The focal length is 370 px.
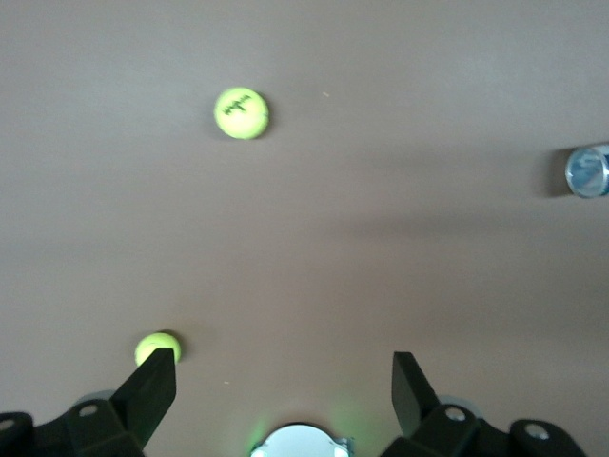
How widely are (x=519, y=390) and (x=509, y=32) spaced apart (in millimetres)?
621

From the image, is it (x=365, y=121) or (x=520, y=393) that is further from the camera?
(x=520, y=393)

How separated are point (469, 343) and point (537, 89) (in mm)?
431

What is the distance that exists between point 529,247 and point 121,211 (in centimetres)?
67.2

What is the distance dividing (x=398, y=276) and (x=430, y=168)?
0.606ft

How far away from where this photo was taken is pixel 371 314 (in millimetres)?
644

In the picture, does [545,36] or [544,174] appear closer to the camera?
[545,36]

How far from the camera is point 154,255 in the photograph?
60.9 cm

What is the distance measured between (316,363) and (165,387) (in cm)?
56.4

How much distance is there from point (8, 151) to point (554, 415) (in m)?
1.063

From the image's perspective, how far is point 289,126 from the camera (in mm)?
552

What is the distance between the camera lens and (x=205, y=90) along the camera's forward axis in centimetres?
53.6

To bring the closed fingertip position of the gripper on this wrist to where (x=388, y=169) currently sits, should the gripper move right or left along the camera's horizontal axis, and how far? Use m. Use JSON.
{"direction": "right", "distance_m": 0.136}

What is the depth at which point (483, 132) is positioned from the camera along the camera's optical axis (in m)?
0.558

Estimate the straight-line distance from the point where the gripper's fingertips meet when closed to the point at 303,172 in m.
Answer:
0.437

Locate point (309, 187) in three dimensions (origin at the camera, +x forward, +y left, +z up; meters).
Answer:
(0.579, -0.004, 0.071)

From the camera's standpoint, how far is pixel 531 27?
51.7cm

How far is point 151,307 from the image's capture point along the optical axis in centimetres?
63.7

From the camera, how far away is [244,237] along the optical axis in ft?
1.974

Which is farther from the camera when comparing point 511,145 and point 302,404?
point 302,404

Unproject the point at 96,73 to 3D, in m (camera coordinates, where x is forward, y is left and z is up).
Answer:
(0.528, 0.305, 0.229)

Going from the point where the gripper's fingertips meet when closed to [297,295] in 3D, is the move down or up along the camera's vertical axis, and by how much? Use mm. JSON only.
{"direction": "down", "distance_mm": 46}

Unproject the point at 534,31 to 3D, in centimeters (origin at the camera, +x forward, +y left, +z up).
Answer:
(51.8, -32.2, 28.4)

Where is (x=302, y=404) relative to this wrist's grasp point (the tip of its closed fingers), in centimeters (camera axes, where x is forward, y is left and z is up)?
(53.4, 0.0, -26.4)

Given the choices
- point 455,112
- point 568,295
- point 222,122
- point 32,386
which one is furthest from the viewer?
point 32,386

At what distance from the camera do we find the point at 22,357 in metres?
0.662

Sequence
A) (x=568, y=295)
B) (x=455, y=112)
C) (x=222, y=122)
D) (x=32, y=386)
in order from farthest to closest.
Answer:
(x=32, y=386), (x=568, y=295), (x=455, y=112), (x=222, y=122)
